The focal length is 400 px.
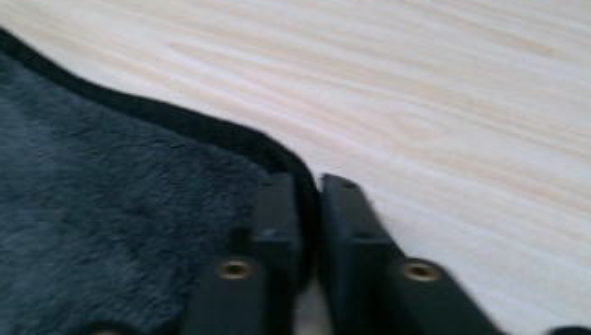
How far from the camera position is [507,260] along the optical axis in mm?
116

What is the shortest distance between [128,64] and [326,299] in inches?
4.94

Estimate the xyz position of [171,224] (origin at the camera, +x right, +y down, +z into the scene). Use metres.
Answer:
(-0.030, 0.014, 0.093)

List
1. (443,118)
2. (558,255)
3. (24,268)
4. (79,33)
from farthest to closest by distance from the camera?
1. (79,33)
2. (443,118)
3. (558,255)
4. (24,268)

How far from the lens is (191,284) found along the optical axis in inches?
3.35

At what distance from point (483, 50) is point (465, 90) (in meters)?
0.026

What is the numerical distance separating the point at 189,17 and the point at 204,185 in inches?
4.22

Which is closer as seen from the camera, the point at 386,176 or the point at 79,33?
the point at 386,176

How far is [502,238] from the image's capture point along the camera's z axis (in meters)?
0.120

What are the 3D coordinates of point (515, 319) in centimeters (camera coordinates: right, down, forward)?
(5.7, 4.0, 10.7)

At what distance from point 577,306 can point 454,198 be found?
41 mm

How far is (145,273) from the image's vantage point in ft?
0.282

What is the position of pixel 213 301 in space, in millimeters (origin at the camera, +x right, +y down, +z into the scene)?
(-13, 21, 60)

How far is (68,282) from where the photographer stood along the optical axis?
3.28 inches

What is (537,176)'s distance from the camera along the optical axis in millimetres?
133

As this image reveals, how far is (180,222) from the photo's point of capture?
0.094 m

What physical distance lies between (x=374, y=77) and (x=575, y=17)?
0.096 metres

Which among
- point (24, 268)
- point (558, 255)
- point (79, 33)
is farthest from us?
point (79, 33)

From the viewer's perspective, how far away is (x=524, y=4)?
0.609ft

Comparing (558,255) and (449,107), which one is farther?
(449,107)

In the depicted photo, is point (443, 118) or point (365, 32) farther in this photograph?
point (365, 32)

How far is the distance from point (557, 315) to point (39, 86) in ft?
0.558

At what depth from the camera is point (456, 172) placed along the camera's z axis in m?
0.133
